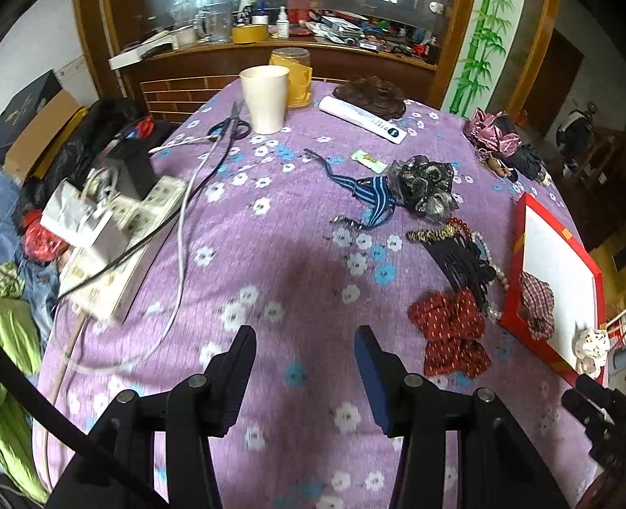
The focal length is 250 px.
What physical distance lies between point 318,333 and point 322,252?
0.085 m

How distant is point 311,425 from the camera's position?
174mm

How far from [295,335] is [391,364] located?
0.461 ft

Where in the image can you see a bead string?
(488, 258)

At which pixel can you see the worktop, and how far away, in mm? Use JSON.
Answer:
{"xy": [267, 247], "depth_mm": 261}

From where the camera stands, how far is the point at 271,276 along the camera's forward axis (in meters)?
0.243

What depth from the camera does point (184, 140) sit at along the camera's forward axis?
356mm

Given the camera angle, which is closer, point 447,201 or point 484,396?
point 484,396

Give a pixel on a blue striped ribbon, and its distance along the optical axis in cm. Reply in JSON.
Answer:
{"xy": [370, 193], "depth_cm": 28.4}

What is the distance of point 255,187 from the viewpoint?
303mm

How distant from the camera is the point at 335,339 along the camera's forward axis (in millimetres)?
216

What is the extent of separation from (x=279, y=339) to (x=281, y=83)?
0.333 meters

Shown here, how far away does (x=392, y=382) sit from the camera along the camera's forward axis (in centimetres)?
7.6

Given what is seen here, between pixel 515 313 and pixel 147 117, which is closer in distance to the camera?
pixel 515 313

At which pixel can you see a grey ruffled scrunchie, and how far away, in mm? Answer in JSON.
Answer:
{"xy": [424, 185], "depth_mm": 273}

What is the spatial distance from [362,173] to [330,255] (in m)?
0.143

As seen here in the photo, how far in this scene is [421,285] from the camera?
0.822 feet

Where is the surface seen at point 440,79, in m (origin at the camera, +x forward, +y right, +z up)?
(0.535, 0.369, 0.511)

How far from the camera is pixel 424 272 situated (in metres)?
0.259

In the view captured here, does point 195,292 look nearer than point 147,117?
Yes

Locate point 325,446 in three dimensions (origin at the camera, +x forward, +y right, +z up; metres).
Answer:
(0.165, 0.012, -0.157)
